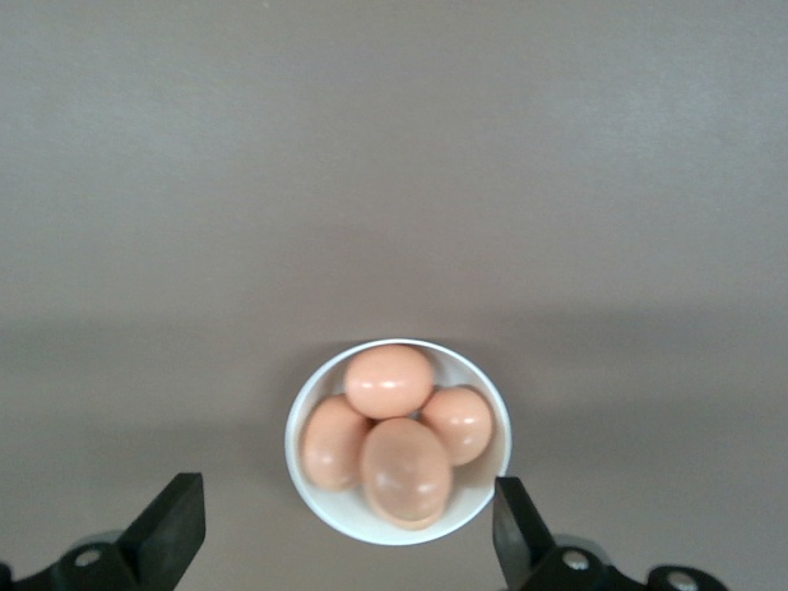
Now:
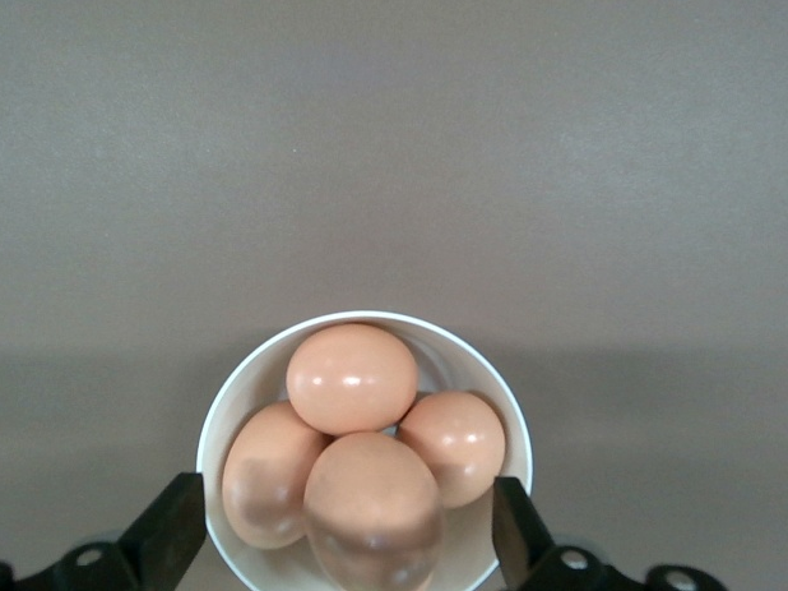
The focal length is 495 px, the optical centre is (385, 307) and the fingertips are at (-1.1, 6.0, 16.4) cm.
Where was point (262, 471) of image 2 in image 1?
[330, 444]
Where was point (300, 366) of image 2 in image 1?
[352, 376]
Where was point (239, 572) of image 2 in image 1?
[316, 506]
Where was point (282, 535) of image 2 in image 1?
[345, 484]
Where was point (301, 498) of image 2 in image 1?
[357, 461]
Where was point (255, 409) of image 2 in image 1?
[321, 400]
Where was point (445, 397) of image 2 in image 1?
[451, 392]
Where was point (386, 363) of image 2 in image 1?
[411, 371]
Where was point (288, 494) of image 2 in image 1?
[348, 458]
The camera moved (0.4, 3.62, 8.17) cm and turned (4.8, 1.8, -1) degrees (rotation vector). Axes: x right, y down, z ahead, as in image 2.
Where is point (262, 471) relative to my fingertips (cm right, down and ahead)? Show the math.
Same point in image 1: (330, 444)
Lens distortion: small
Corrected for the turn = (330, 444) rotated by (-4.8, -1.8, 1) degrees = (310, 489)
Shift in x = 310 - 262 = 48 px
Pixels from centre = 310 - 385 = -75 px
Depth = (focal length · move right - pixels from centre · move ahead) / shift = (495 · 0.4 - (-75) · 8.17) / 48 = (198 - (-612.75)) / 48 = 810.75 / 48 = 16.9 cm
Right of the camera = (x - centre x) · depth / focal length = (262 - 385) · 16.9 / 495 = -4.2 cm
Down from the camera = (y - centre y) · depth / focal length = (471 - 307) · 16.9 / 495 = 5.6 cm
Offset = (right, down, depth) - fingertips = (-4.2, 5.6, 16.9) - (-1.1, 6.0, 16.4) = (-3.1, -0.4, 0.5) cm
Between the fingers? maybe
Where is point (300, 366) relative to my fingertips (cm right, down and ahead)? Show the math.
Same point in image 1: (352, 376)
Lens distortion: small
Corrected for the turn = (352, 376) rotated by (-4.8, -1.8, 1) degrees = (334, 418)
Shift in y = 418 - 366 = 52 px
Pixels from centre = 418 - 307 = 111 px
Depth = (focal length · move down - pixels from centre · move ahead) / shift = (495 · 3.62 - 111 · 8.17) / 52 = (1791.9 - 906.87) / 52 = 885.03 / 52 = 17.0 cm
Right of the camera = (x - centre x) · depth / focal length = (300 - 385) · 17.0 / 495 = -2.9 cm
Down from the camera = (y - centre y) · depth / focal length = (366 - 307) · 17.0 / 495 = 2.0 cm
Offset = (right, down, depth) - fingertips = (-2.9, 2.0, 17.0) - (-1.1, 6.0, 16.4) = (-1.8, -4.0, 0.6) cm
Between the fingers? no
